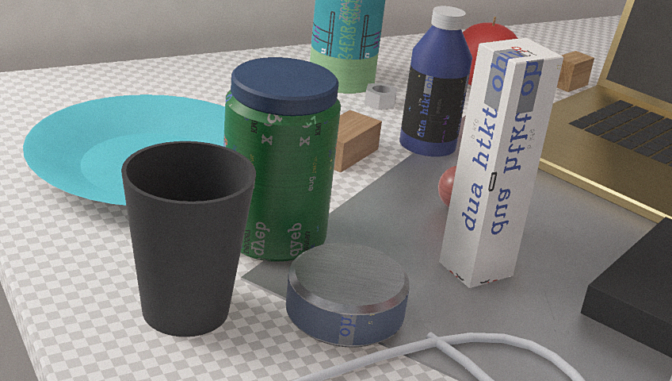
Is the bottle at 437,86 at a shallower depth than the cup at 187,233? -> No.
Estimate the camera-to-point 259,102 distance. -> 25.4 inches.
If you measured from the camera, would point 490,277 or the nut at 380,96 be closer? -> Point 490,277.
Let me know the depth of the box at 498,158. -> 25.6 inches.
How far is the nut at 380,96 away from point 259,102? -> 13.8 inches.
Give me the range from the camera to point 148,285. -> 23.8 inches.
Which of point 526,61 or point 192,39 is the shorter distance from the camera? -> Point 526,61.
